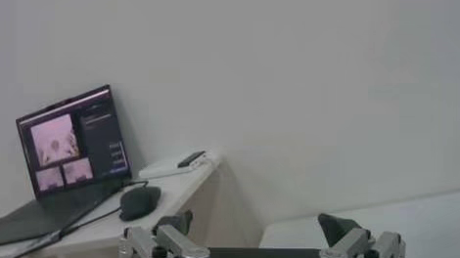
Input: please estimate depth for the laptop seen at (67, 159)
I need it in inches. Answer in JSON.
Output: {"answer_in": 35.6}
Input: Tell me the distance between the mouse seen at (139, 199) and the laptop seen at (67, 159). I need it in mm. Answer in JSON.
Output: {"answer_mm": 467}
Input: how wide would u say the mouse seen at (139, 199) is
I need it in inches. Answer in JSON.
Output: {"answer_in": 2.6}
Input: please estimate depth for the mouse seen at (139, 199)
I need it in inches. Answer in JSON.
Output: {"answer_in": 22.2}
